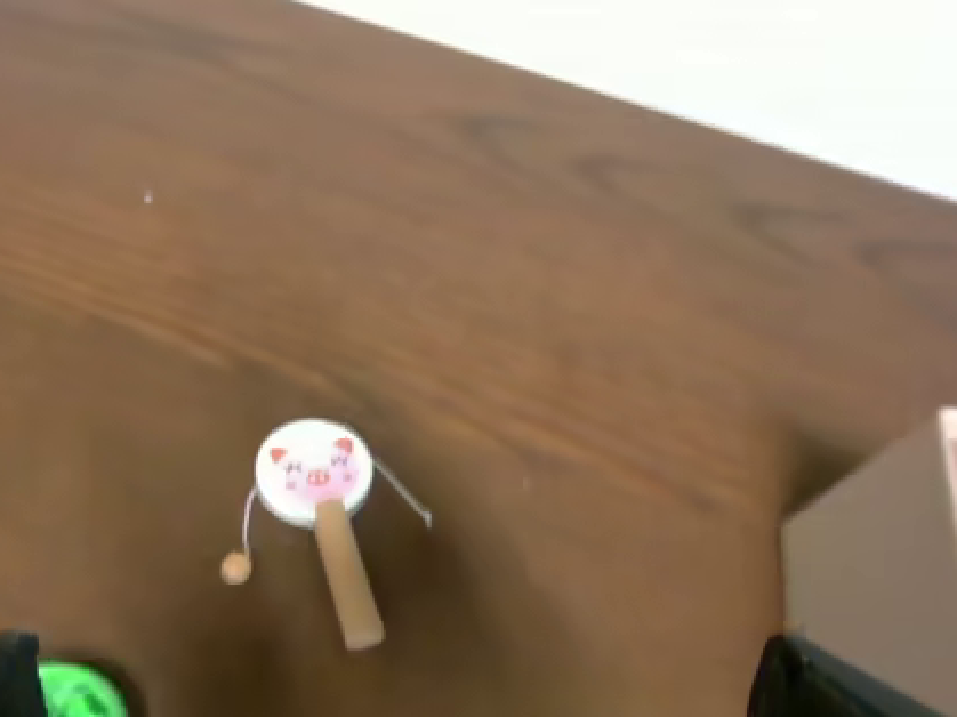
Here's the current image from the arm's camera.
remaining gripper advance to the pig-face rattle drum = 20.4 cm
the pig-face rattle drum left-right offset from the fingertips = Left 2.9 cm
